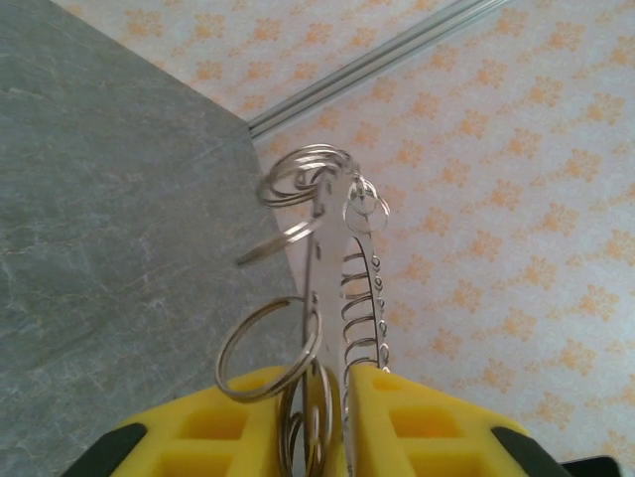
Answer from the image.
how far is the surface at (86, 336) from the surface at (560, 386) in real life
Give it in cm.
roughly 68.2 centimeters
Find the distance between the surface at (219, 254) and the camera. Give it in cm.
roughly 56.6 centimeters
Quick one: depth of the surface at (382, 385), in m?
roughly 0.080 meters
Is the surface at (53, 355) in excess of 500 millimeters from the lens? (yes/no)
no
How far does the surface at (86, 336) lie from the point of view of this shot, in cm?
roughly 34.2 centimeters
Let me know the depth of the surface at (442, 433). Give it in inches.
roughly 2.8 inches
